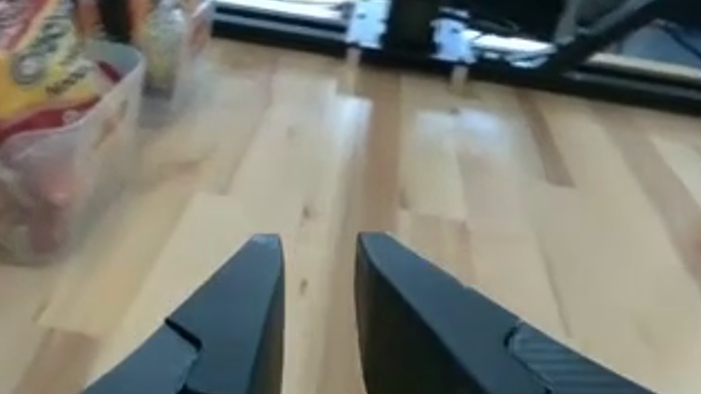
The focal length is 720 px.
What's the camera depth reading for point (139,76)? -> Its depth is about 42.4 centimetres.
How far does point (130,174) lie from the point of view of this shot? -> Looks like 46.2 centimetres.
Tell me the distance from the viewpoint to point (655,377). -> Maybe 38.6 centimetres.
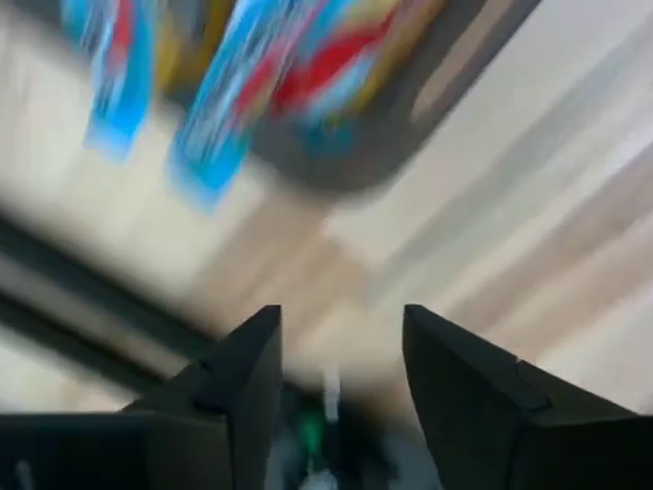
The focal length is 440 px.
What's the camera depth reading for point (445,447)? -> Its depth is about 8.3 centimetres.
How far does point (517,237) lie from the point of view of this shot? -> Looks like 24.7 centimetres.
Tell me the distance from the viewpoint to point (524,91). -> Maybe 21.0 centimetres.
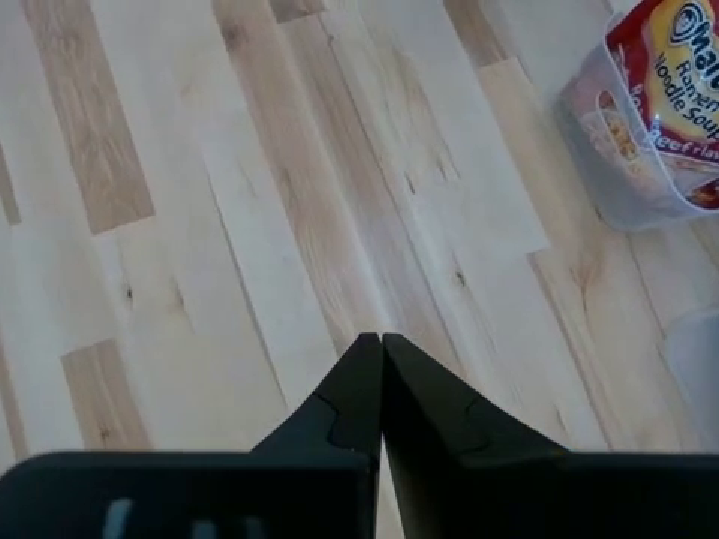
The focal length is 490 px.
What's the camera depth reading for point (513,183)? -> Its depth is about 36.9 centimetres.
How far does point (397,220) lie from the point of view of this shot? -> Looks like 35.6 centimetres.
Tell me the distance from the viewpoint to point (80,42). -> Maybe 35.8 centimetres.
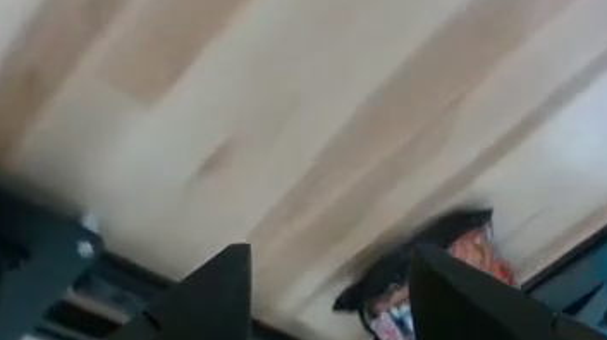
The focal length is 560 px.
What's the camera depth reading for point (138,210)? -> Its depth is about 32.7 centimetres.
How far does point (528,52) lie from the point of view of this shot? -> Looks like 32.2 centimetres.
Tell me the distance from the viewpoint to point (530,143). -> Maybe 36.5 centimetres.
